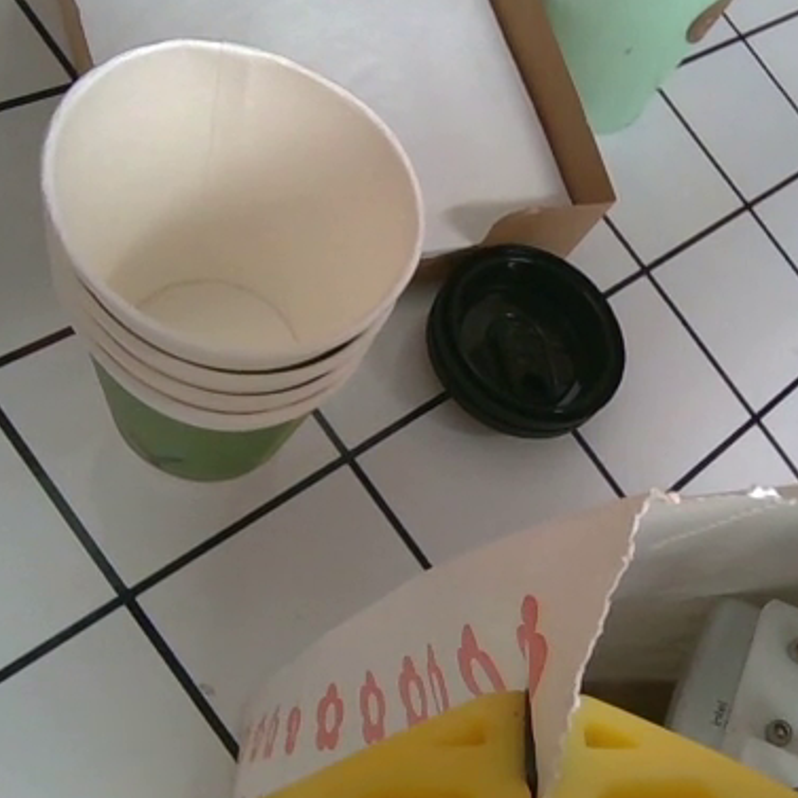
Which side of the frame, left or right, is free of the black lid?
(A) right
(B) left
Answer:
(B) left
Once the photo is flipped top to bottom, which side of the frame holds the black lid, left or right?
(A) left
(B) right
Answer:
(B) right
